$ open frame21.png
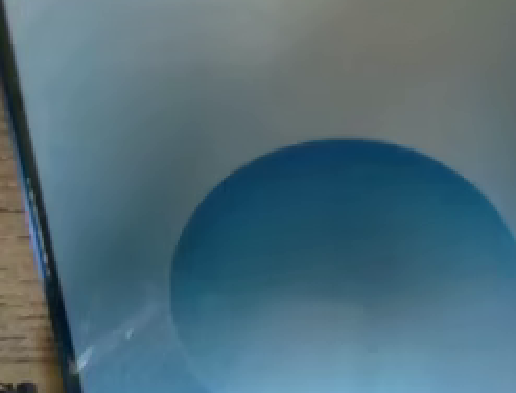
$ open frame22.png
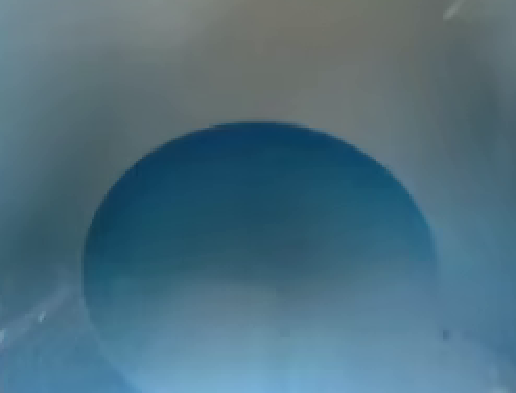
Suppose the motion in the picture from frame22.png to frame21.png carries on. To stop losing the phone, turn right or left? Right.
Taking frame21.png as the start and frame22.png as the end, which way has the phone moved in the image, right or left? Left.
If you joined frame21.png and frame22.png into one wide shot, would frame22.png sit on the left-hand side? No.
